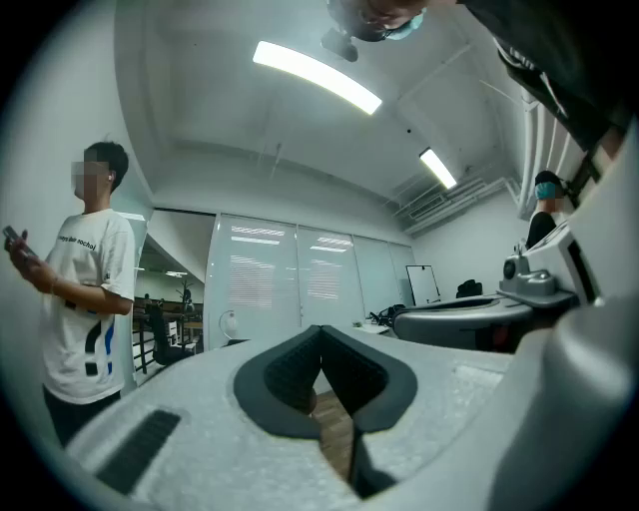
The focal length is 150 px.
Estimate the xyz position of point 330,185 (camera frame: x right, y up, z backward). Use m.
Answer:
(0.208, 1.285, -2.640)

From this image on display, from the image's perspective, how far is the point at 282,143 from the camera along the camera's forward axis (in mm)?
1782

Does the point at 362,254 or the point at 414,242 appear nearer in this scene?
the point at 362,254

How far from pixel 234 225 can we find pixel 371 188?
2451 mm

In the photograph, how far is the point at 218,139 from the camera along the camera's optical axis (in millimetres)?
1551

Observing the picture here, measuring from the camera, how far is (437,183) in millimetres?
2329

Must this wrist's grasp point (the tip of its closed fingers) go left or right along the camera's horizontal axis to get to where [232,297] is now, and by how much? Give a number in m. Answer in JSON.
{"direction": "left", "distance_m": 0.956}

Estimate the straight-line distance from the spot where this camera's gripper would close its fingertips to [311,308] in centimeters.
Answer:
182.4

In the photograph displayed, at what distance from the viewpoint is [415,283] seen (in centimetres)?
258.9

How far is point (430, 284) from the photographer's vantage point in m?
2.825

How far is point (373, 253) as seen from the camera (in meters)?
2.645

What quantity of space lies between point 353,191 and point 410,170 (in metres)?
1.145

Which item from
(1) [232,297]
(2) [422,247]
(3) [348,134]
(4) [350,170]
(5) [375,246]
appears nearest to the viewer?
(1) [232,297]

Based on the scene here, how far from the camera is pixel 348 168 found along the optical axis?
225.3 cm

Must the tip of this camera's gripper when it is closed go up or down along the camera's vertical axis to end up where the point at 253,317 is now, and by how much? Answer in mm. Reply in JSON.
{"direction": "down", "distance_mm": 644}

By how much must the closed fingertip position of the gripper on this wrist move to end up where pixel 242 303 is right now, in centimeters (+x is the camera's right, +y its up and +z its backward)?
(-85.3, -48.9, -138.2)

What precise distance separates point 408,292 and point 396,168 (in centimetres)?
241.6

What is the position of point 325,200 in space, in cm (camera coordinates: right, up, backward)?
(10.6, 92.3, -246.9)

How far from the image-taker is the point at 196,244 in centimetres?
181.4

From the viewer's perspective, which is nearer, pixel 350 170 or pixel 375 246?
pixel 350 170

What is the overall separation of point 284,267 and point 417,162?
2.704 meters

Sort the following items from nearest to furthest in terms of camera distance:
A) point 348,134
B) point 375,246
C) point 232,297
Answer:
point 232,297, point 348,134, point 375,246

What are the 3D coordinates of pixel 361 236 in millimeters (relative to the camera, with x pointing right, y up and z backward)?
(747, 325, -2601)

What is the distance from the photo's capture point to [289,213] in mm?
2075

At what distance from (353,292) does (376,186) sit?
201.5cm

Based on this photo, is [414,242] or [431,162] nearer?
[431,162]

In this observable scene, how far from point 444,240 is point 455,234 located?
0.280m
